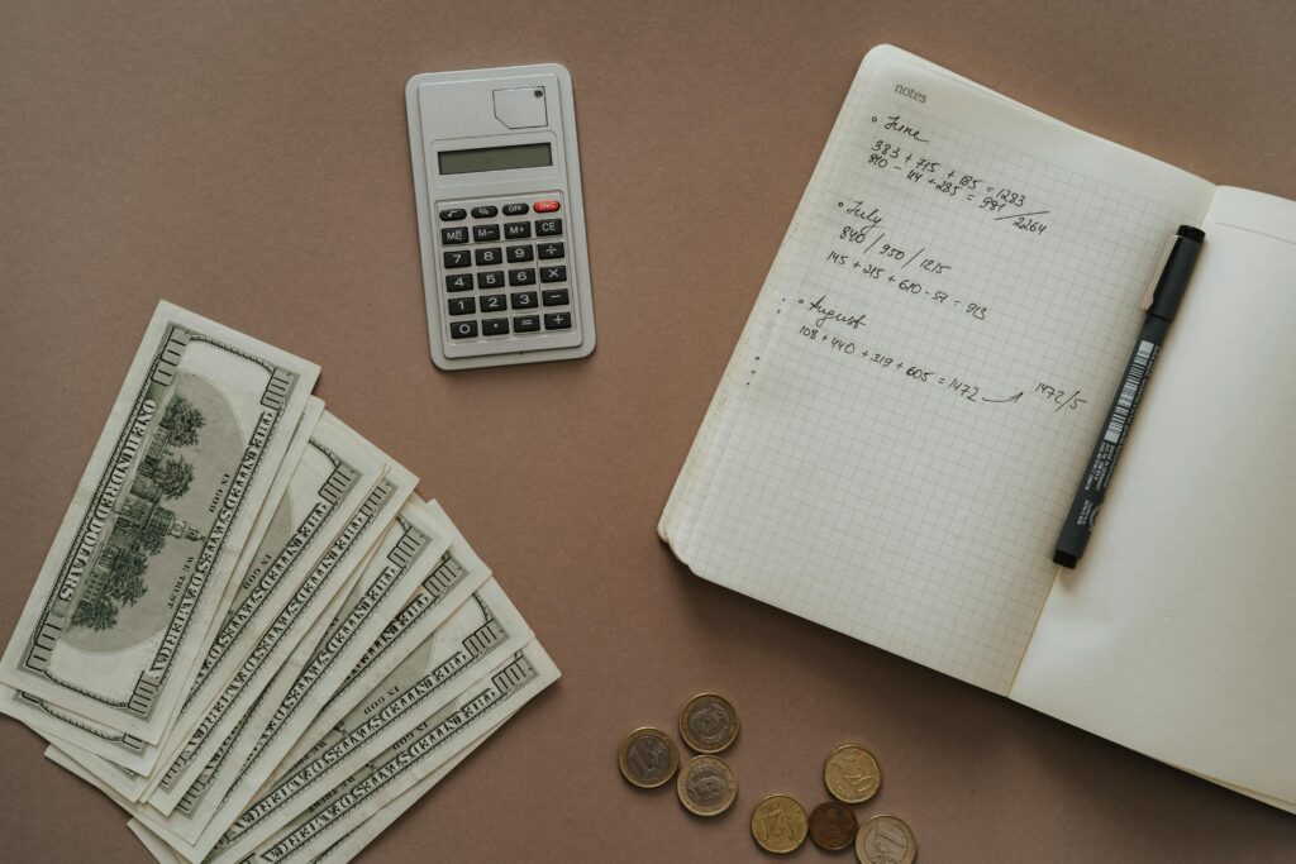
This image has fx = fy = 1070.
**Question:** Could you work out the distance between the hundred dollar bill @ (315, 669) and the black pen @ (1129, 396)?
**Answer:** The distance from the hundred dollar bill @ (315, 669) to the black pen @ (1129, 396) is 12.7 in.

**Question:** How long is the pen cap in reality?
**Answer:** Along its longest axis, the pen cap measures 1.4 in.

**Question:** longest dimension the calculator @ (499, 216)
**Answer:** The actual length of the calculator @ (499, 216) is close to 4.4 in.

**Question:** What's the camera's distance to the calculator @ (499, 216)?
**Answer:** From where the picture was taken, the calculator @ (499, 216) is about 16.0 in away.

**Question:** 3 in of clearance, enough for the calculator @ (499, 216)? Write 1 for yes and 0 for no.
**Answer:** 1

